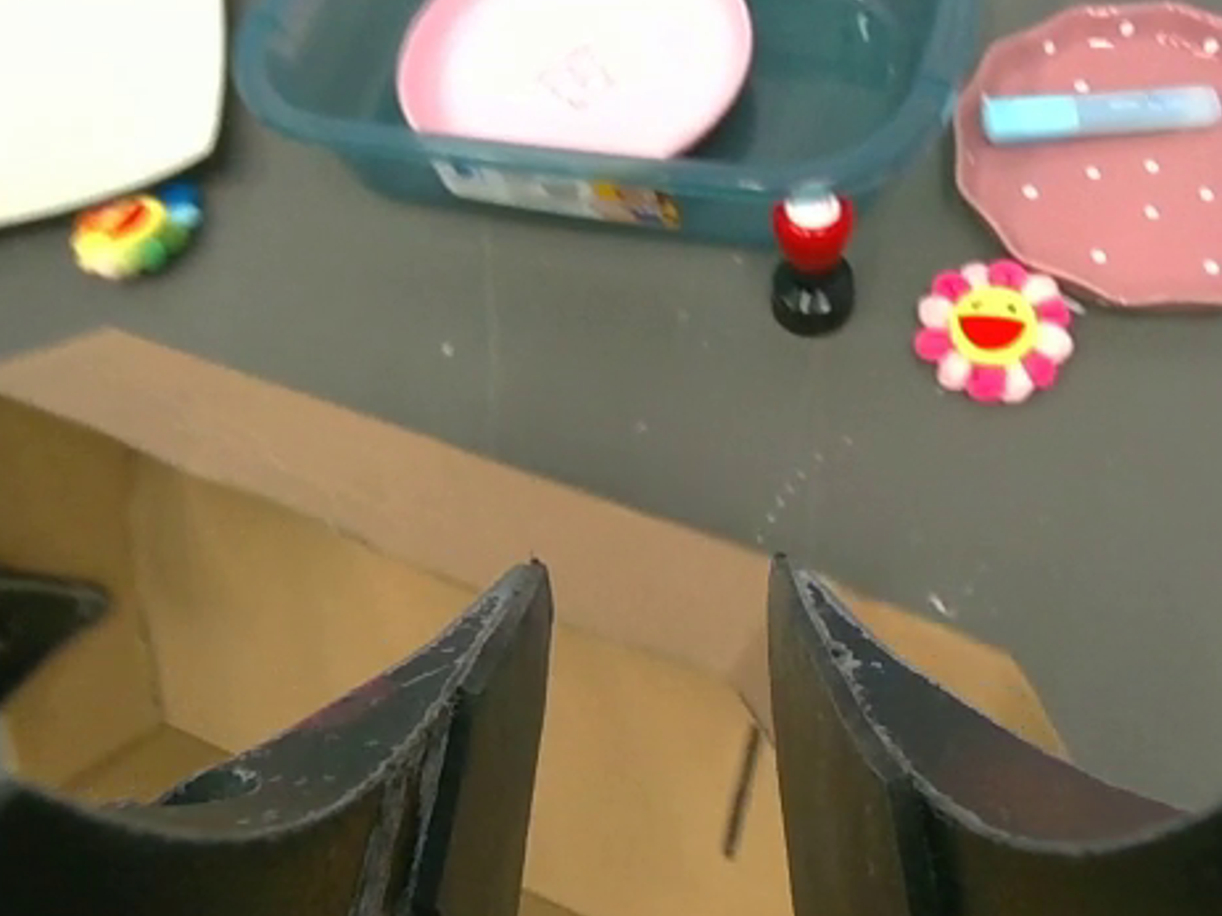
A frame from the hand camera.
To put the pink flower toy at pixel (996, 320) where the box at pixel (281, 539) is, should it go right or left in the photo?
Answer: left
If the fingers spread to 1in, is the pink flower toy at pixel (996, 320) too wide for them?
Answer: yes
Determine whether the pink flower toy at pixel (996, 320) is down or up from the box at pixel (281, 539) in the image.
Answer: up
